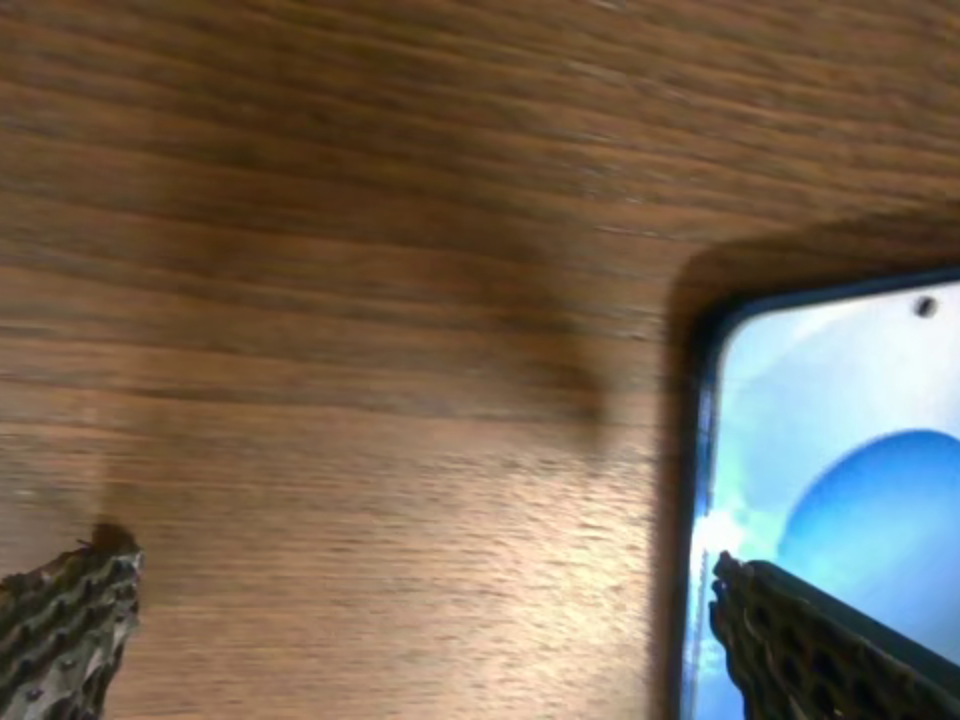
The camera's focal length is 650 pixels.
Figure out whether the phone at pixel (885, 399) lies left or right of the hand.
My answer: right.
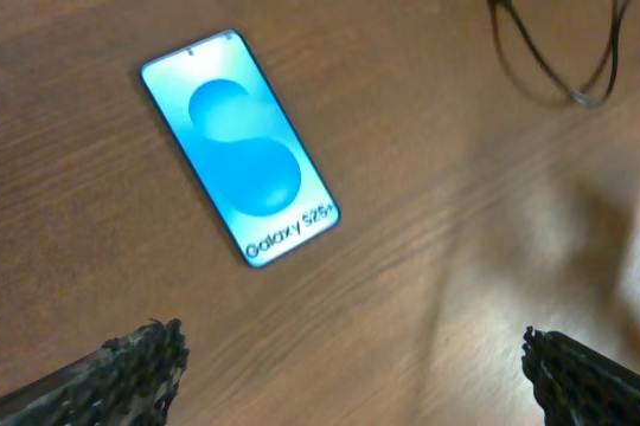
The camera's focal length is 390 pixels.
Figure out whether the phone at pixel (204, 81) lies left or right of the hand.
My answer: left.
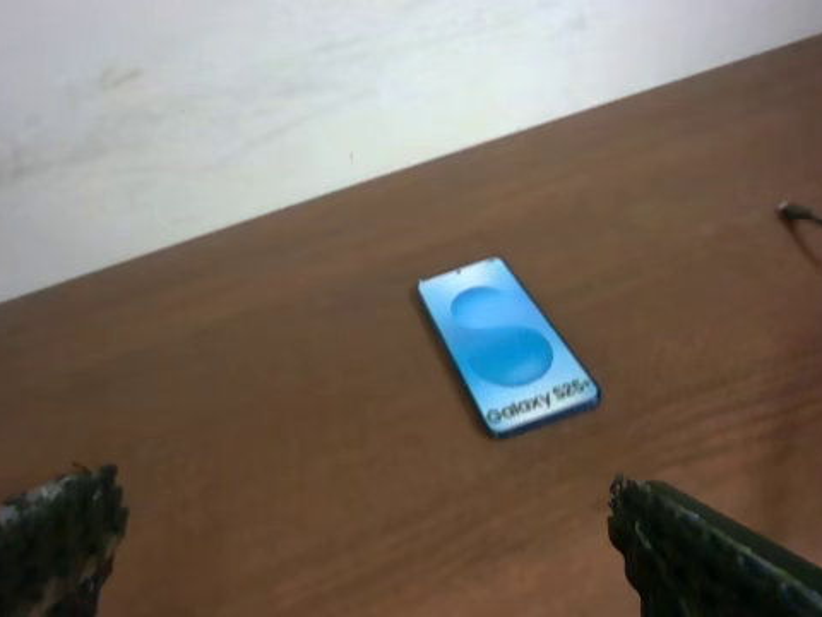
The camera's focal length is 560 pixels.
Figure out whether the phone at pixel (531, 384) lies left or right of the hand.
My answer: right.
